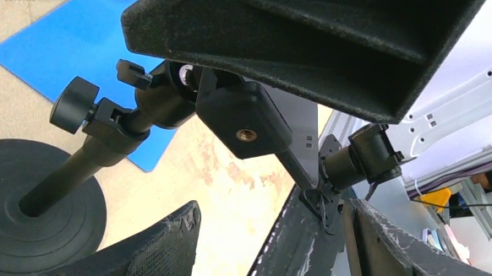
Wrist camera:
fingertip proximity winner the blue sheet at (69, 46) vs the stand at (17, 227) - The stand.
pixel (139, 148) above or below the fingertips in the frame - Above.
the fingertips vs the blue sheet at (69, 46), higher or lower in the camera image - Lower.
